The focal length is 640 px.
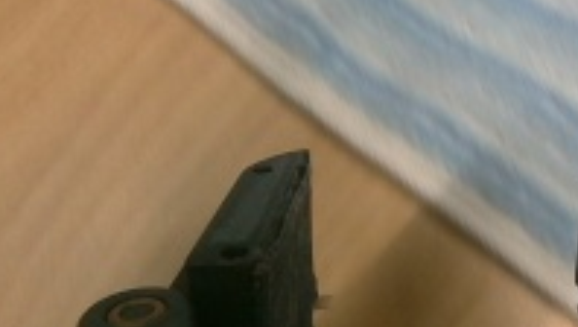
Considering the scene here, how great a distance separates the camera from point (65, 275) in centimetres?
15.5

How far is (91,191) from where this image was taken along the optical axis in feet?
0.52

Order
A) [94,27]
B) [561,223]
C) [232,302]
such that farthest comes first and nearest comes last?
[94,27] > [561,223] > [232,302]

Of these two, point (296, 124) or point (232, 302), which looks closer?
point (232, 302)

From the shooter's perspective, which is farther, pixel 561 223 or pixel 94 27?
pixel 94 27

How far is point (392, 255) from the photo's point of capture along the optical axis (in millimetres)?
145

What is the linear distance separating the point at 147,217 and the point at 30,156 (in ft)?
0.10

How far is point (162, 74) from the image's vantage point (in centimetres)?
16.1

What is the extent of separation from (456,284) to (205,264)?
3.31 inches

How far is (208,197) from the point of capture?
0.15 metres

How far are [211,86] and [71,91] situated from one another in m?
0.03

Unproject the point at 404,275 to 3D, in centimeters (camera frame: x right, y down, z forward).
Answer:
(2.7, 2.6, 14.4)

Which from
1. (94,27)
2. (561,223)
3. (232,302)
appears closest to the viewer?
(232,302)

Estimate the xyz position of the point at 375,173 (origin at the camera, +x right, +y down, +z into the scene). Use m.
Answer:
(0.021, 0.002, 0.149)

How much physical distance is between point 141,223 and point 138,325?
0.09m

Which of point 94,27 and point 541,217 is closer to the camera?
point 541,217

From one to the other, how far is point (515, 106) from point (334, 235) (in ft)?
0.17

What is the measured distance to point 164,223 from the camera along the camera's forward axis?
154 millimetres

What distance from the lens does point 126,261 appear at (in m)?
0.15

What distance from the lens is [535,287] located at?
0.455 ft

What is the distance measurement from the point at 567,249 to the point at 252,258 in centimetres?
9.5

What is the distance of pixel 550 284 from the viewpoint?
0.14 meters

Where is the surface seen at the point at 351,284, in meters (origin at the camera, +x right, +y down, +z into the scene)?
(0.015, 0.028, 0.145)
